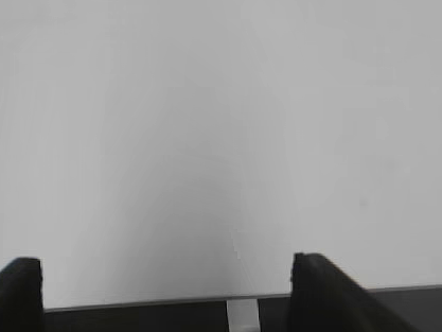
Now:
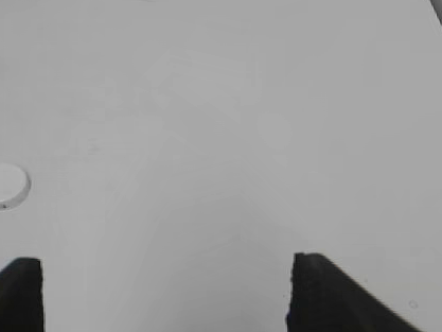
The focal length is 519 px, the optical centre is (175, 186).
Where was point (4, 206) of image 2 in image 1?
out of view
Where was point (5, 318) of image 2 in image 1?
on the gripper
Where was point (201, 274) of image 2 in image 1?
[173, 148]
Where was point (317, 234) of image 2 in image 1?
[294, 96]
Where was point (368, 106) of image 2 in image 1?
out of view
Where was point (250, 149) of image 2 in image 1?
[220, 0]
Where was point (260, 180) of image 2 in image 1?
[232, 38]
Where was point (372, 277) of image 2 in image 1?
[351, 137]
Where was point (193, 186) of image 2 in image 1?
[158, 49]
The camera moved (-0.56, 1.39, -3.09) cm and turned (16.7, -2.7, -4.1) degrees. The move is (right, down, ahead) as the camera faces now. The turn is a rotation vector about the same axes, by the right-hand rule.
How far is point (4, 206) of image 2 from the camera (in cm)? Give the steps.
In image 1: out of view, so can't triangulate
Estimated depth ≈ 40.2 cm
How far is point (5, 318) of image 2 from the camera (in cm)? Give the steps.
In image 1: it moves with the camera, so can't triangulate
Estimated depth ≈ 9.4 cm
